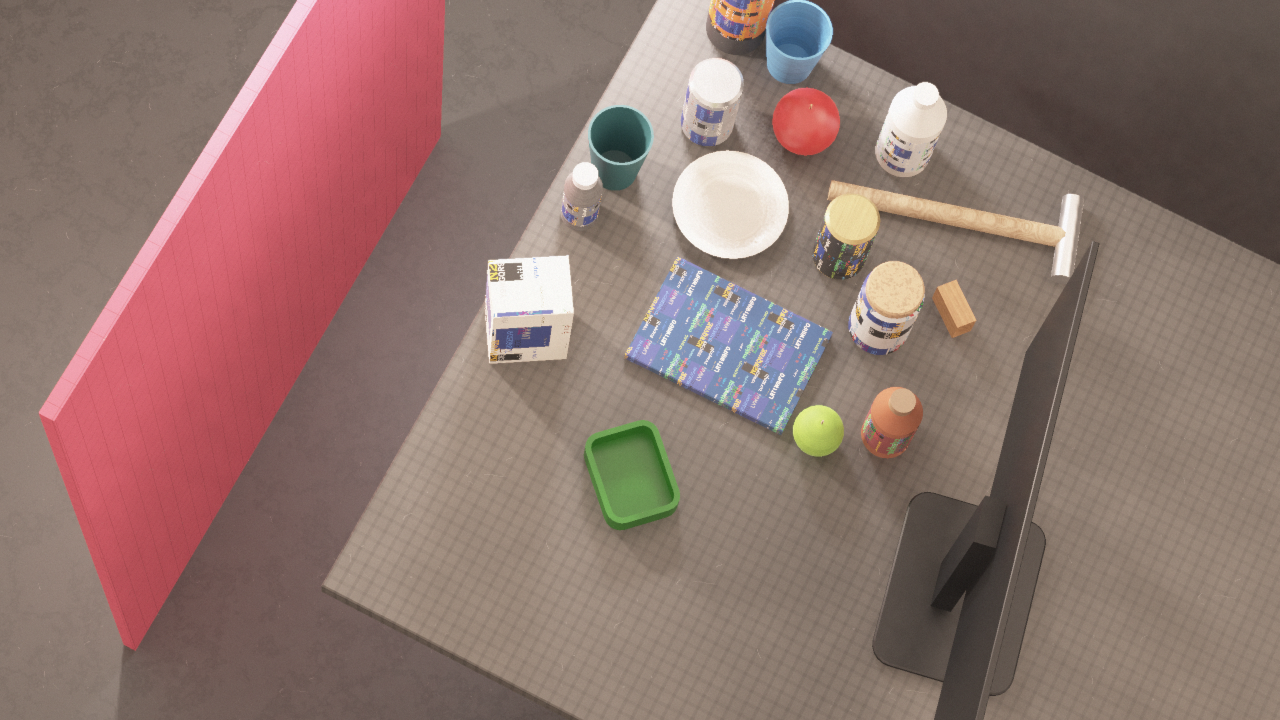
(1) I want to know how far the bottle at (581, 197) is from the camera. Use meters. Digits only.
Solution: 3.40
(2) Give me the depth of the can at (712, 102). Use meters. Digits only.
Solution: 3.43
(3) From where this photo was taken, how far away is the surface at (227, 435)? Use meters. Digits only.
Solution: 4.07
